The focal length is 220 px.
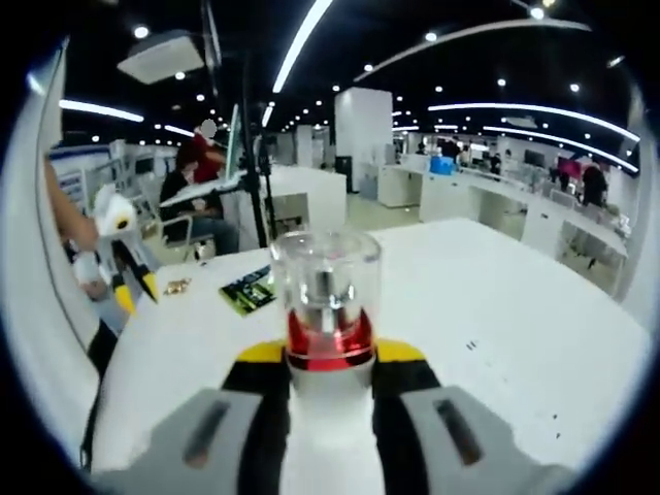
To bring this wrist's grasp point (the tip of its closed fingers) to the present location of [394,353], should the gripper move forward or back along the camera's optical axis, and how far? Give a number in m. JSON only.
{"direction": "back", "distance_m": 0.036}

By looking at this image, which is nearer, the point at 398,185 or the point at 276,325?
the point at 276,325

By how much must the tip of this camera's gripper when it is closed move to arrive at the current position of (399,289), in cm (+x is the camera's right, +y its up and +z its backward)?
(12.1, -3.1, -27.2)

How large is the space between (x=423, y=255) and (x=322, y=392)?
502mm

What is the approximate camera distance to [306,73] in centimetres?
324.2

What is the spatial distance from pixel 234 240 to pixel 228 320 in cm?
142.7

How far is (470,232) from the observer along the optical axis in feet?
2.158

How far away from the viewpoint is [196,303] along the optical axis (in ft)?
1.175

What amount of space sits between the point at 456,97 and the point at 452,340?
579.0 centimetres

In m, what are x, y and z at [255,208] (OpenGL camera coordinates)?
(-0.306, 0.145, -0.823)

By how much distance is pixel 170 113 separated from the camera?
10.824 ft

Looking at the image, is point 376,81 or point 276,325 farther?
point 376,81

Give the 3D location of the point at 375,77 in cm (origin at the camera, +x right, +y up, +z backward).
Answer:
(92.4, 347.7, -343.2)

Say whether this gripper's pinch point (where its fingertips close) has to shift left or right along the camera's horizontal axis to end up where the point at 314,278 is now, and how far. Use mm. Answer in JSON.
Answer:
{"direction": "left", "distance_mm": 17}

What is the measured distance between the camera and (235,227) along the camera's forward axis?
63.81 inches

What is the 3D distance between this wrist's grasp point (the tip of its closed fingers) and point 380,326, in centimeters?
20.8

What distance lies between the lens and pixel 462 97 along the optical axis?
3544 mm

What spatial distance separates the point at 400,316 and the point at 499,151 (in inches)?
238.80

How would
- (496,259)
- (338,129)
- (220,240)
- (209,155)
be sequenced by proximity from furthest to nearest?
1. (338,129)
2. (209,155)
3. (220,240)
4. (496,259)

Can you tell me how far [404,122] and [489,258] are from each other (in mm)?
5867

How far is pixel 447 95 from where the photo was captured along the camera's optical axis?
3.668 meters

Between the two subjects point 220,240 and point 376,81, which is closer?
point 220,240

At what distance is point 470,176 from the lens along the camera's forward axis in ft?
8.886

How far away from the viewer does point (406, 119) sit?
496.1 centimetres

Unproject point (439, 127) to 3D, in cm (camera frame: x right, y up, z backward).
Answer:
(317.8, 344.9, -507.3)

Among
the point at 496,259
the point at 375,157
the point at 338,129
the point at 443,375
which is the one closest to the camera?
the point at 443,375

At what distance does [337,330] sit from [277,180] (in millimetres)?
2122
